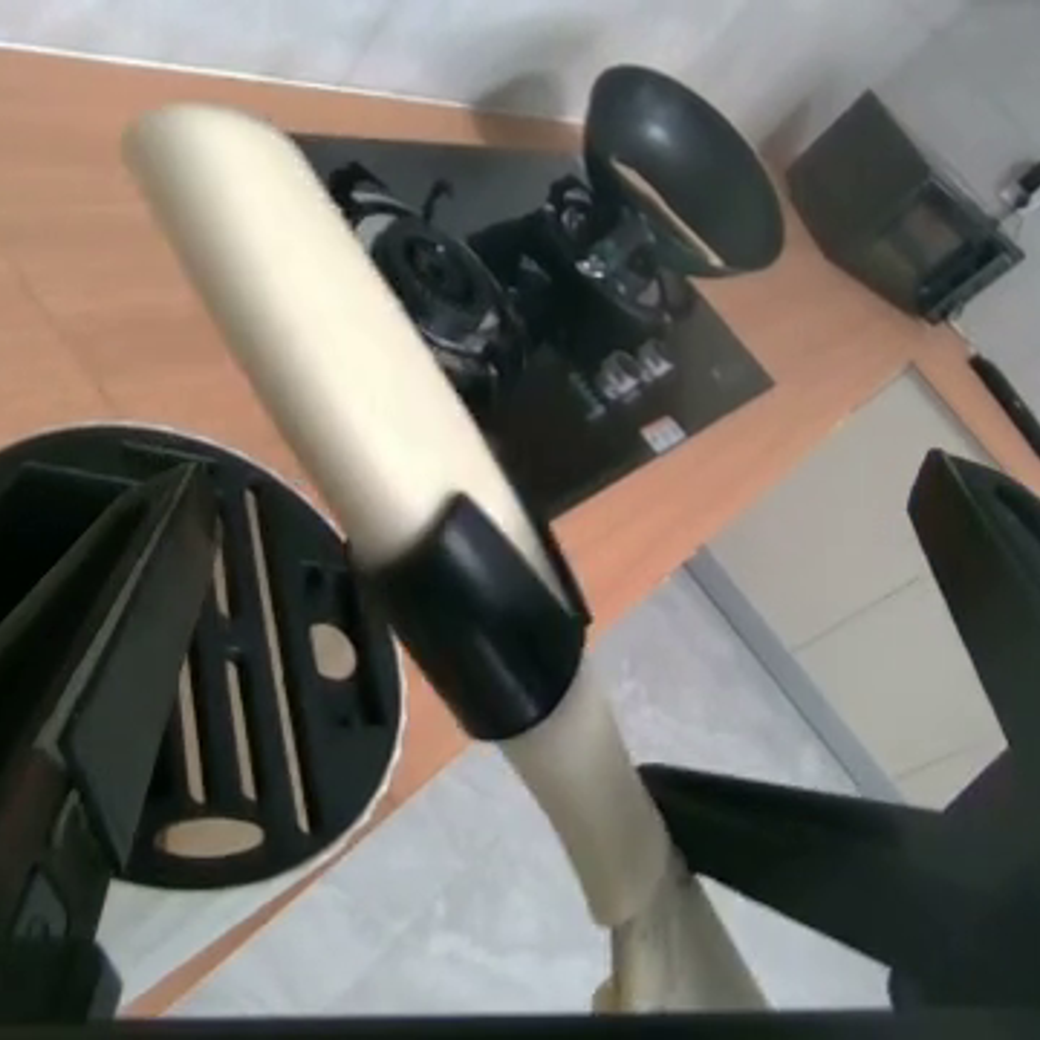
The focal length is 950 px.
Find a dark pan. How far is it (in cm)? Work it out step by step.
Location: (694, 160)
Edges: (592, 91), (772, 258)
Size in the image = √((772 - 592)² + (258 - 91)²) = 246 px
Actual size ≈ 27.0 cm
Depth = focal length × actual size / size in the image = 950 × 27.0 / 246 = 104.3 cm
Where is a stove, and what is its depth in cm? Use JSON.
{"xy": [446, 273], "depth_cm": 77.6}
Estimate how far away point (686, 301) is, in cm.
108.9
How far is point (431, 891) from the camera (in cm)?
144.6
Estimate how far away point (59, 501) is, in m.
0.255
